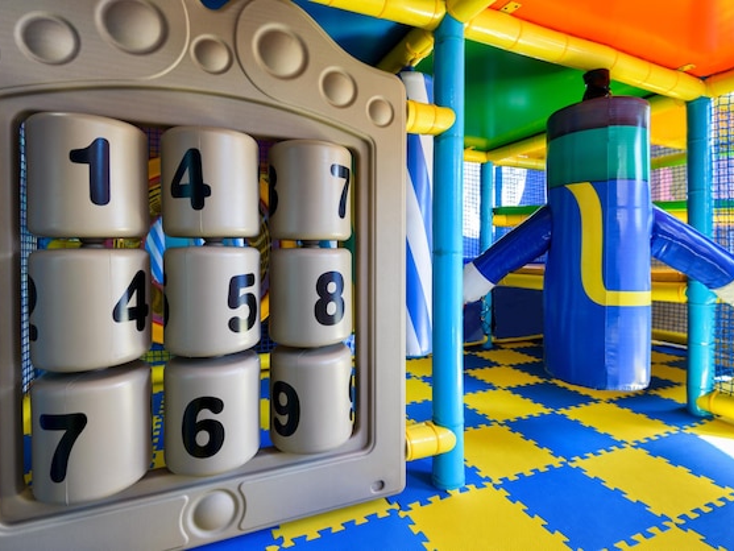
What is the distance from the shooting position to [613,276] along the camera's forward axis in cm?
110

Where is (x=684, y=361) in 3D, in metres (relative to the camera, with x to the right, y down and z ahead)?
(1.79, 0.49, 2.43)

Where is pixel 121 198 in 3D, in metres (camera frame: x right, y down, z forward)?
(-0.38, -0.12, 0.68)

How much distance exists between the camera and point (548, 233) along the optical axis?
1.23 meters

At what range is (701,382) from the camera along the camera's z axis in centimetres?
158

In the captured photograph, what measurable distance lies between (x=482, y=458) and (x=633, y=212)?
78cm

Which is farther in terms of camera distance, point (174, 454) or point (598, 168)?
point (598, 168)

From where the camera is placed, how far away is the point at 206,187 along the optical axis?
2.35 feet

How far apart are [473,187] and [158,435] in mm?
2720

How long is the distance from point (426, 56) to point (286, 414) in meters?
1.23

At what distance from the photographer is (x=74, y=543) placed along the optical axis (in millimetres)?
716

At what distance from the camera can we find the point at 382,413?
0.94 m

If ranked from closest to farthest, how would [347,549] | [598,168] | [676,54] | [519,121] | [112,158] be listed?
1. [112,158]
2. [347,549]
3. [598,168]
4. [676,54]
5. [519,121]

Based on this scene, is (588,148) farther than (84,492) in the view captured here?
Yes

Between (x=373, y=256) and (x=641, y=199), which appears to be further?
(x=641, y=199)

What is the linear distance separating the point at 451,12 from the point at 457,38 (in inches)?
2.3

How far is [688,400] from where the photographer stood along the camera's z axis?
162 cm

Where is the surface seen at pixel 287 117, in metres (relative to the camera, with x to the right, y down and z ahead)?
(-0.15, -0.30, 0.83)

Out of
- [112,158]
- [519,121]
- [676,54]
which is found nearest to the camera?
[112,158]

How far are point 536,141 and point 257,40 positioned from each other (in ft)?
6.64

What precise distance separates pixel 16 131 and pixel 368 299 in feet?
2.15

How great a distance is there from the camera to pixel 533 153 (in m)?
3.04

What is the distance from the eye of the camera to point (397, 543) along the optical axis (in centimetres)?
88
